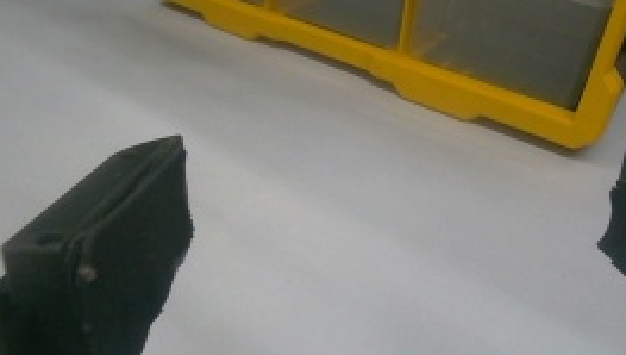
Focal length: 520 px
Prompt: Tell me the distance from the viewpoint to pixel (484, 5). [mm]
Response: 296 millimeters

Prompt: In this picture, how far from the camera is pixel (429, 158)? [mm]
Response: 295 millimeters

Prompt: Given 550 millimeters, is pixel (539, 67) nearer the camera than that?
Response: yes

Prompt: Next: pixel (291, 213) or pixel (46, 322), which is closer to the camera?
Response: pixel (46, 322)

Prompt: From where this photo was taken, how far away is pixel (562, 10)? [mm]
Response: 269 millimeters

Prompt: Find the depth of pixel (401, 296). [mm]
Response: 215 millimeters

